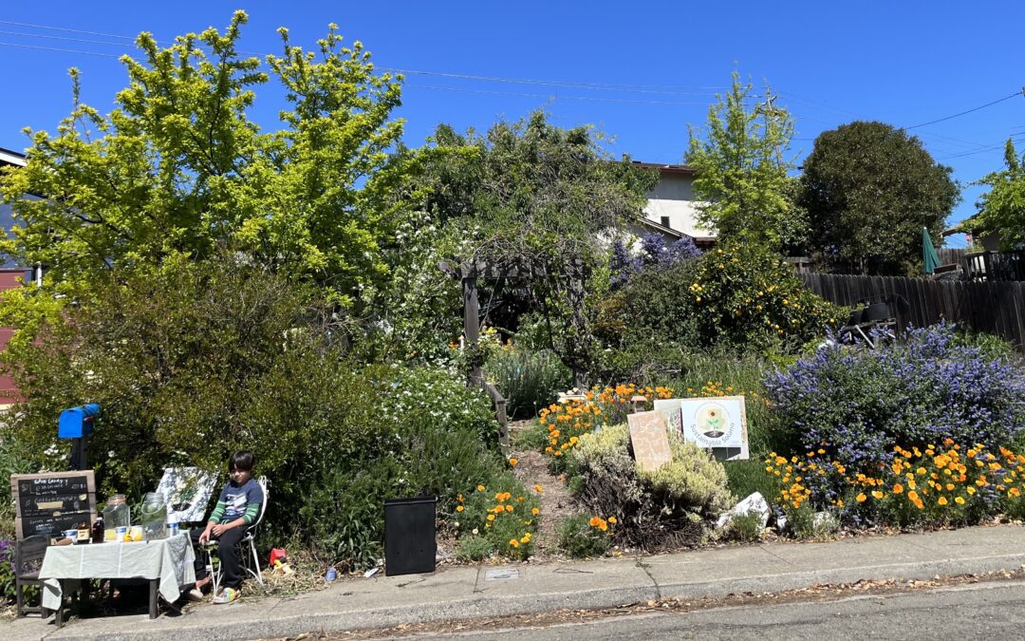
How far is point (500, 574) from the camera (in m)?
5.621
